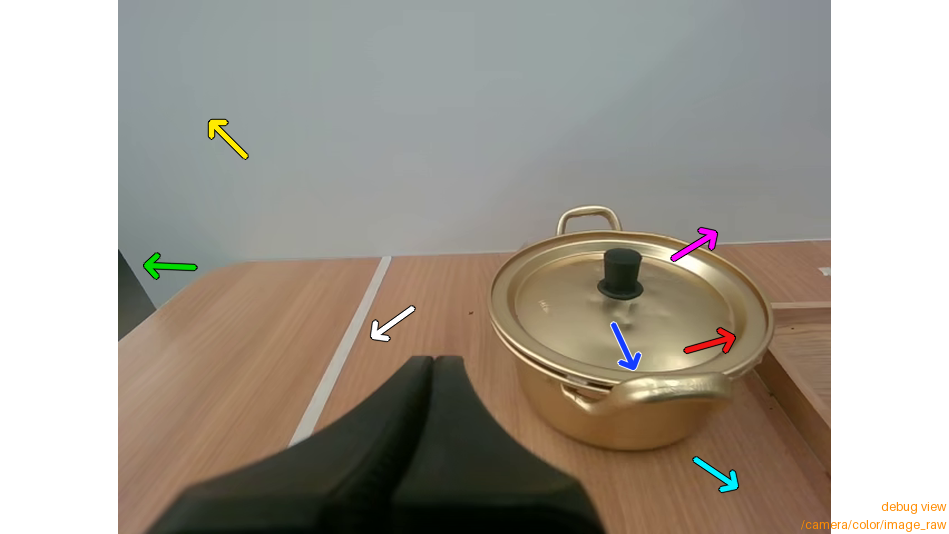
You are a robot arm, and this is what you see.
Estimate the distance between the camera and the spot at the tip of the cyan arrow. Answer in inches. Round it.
9
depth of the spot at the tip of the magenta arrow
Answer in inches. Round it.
18
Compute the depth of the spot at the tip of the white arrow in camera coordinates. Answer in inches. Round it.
15
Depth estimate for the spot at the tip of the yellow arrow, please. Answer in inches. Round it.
17
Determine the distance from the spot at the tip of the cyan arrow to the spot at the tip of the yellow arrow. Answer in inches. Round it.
21
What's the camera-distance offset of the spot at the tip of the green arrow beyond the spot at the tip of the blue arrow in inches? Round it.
12
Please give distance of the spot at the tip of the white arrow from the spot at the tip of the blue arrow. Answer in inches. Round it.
9
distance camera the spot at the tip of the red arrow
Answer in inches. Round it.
9
